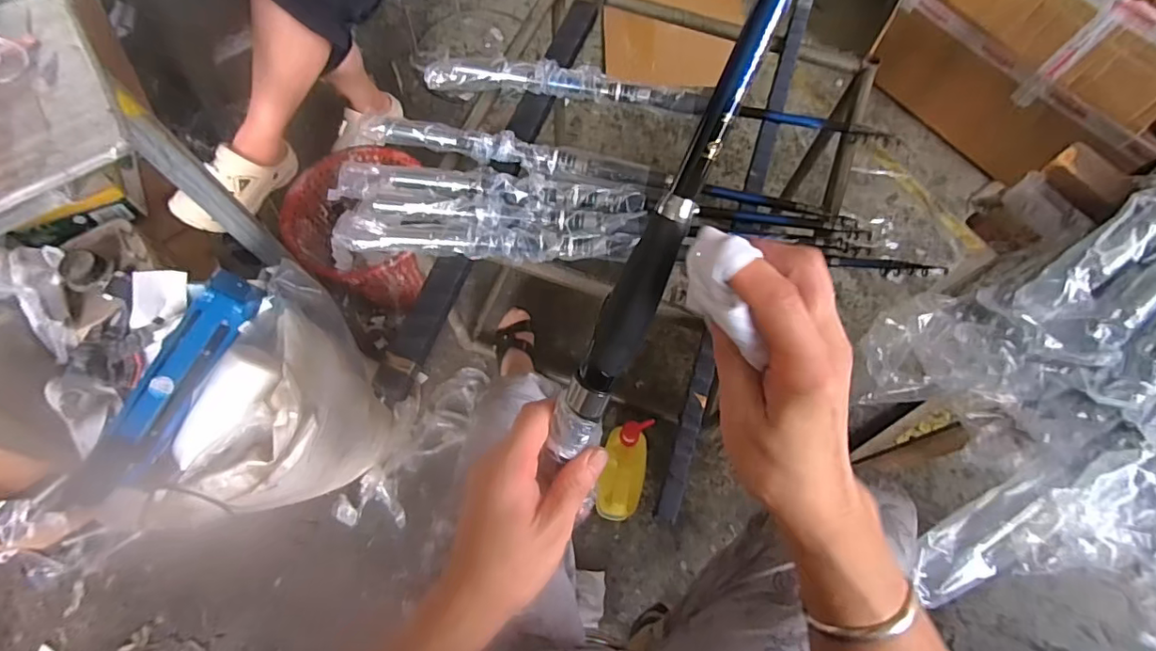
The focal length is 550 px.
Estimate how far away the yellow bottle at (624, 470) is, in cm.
90.2
